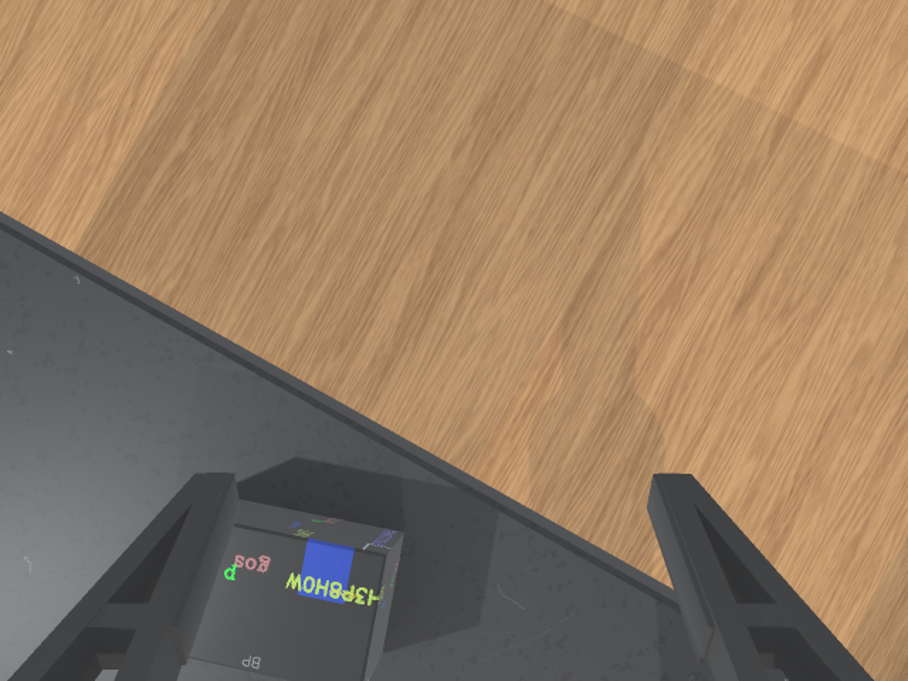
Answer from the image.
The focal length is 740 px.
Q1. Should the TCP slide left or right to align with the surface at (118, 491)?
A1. left

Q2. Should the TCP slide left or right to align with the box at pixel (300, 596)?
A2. left

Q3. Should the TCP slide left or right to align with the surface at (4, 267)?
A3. left

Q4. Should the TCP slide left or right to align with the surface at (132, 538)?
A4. left

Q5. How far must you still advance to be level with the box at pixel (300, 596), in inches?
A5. roughly 2.0 in

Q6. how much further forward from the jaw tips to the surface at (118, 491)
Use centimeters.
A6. roughly 9.8 cm

